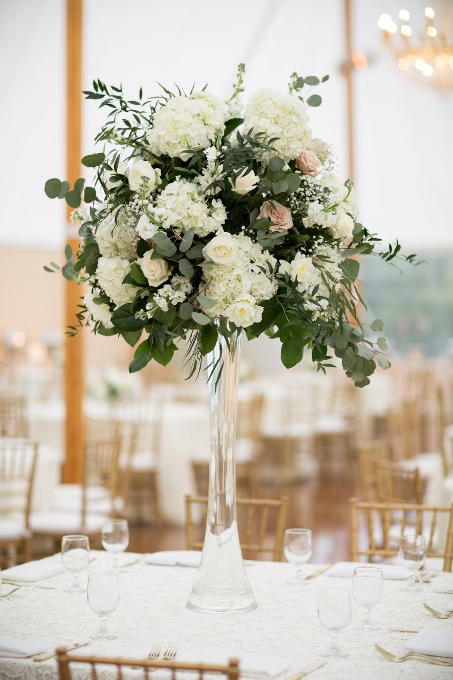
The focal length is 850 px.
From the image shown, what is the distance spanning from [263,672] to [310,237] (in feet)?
3.36

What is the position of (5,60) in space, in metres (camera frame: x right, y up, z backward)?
(-2.03, 2.56, -7.80)

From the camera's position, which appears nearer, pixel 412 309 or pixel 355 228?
pixel 355 228

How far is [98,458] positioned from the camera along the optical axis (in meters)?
5.03

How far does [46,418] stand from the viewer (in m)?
7.33

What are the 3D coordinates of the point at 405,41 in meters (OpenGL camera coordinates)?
(1.57, 2.61, -7.42)

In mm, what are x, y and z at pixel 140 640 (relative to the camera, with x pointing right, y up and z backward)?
(-204, -712, -2018)

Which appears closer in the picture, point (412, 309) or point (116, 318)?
point (116, 318)

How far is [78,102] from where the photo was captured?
6.29 m

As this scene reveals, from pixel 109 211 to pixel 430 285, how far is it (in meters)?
12.3

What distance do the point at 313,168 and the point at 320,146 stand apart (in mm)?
119

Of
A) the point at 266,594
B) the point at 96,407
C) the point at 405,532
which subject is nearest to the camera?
the point at 266,594

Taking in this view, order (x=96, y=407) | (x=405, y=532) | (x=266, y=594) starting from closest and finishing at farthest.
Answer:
(x=266, y=594)
(x=405, y=532)
(x=96, y=407)

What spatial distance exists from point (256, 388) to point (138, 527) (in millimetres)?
3022

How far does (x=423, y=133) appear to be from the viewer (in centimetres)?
1070

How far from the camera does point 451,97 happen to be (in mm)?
10289

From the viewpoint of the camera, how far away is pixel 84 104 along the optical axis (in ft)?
21.5

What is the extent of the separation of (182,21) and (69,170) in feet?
8.59

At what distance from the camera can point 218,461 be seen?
7.25 ft

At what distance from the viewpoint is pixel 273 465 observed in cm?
880

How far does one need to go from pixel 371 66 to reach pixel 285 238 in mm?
7951

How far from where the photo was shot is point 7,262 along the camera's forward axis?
13.1 metres

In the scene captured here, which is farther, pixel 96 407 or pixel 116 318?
pixel 96 407
